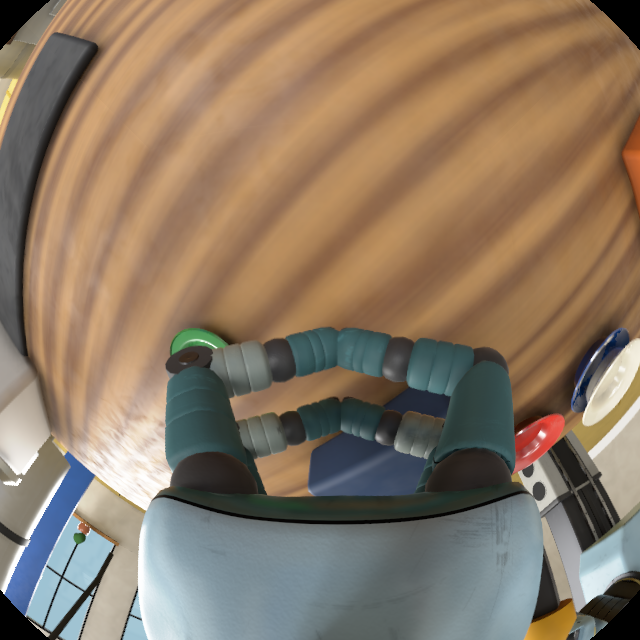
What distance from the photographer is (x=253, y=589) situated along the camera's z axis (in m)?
0.017

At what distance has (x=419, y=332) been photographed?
15.8cm

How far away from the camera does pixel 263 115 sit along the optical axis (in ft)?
0.349

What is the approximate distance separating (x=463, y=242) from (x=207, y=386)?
151 mm

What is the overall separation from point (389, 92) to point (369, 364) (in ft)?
0.473

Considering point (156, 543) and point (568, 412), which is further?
point (568, 412)

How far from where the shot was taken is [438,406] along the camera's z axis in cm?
13.7

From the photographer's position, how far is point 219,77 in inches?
3.67

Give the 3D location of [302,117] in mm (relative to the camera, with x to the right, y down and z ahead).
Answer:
(-10, -111, 107)

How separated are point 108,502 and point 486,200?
647.7 cm

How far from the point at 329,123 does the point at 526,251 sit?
15.0 cm

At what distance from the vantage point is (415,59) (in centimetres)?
8.3

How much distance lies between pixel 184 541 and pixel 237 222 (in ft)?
0.479

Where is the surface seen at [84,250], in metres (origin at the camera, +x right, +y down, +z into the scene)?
(-0.202, -0.060, 0.143)

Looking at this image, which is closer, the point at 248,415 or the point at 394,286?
the point at 394,286

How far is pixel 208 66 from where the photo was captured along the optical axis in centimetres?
8.8

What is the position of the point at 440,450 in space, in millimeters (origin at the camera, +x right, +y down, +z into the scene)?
(26, 29, 46)

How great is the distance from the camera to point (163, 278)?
0.152 meters

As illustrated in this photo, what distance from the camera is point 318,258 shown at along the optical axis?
0.142m

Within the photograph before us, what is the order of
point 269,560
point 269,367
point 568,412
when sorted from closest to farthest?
point 269,560
point 269,367
point 568,412

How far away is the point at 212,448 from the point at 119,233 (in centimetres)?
18.1

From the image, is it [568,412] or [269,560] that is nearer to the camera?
[269,560]

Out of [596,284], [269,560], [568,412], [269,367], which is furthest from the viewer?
[568,412]
